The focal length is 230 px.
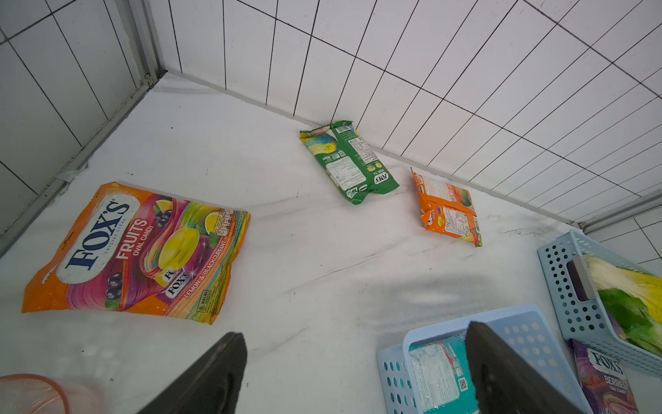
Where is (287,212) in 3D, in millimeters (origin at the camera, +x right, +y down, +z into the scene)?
(-86, 6, 361)

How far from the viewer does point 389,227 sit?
16.70 inches

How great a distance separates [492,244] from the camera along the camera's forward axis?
0.52 metres

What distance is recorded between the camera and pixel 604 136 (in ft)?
1.59

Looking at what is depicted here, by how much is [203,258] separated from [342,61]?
359mm

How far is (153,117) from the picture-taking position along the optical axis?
0.36 m

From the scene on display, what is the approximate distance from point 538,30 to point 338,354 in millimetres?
520

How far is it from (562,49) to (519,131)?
0.15 meters

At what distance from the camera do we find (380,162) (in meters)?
0.47

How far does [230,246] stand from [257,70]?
0.31 meters

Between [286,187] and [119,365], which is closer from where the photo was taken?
[119,365]

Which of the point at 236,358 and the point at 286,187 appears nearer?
the point at 236,358

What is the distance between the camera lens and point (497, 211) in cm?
58.6

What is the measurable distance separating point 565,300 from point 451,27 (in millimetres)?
528

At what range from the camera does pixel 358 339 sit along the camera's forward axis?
311 millimetres

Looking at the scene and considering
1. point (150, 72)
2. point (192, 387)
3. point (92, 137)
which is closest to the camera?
point (192, 387)

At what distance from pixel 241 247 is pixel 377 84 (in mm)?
349

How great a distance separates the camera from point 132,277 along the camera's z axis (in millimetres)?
236

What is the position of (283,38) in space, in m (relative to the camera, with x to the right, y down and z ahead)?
(-0.096, -0.261, 0.379)

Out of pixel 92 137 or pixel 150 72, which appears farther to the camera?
pixel 150 72

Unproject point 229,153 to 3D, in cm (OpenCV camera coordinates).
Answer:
(-18.2, -8.2, 37.3)

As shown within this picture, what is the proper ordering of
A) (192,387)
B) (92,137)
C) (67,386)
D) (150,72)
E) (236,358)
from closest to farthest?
(192,387) → (236,358) → (67,386) → (92,137) → (150,72)

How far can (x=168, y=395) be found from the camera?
6.0 cm
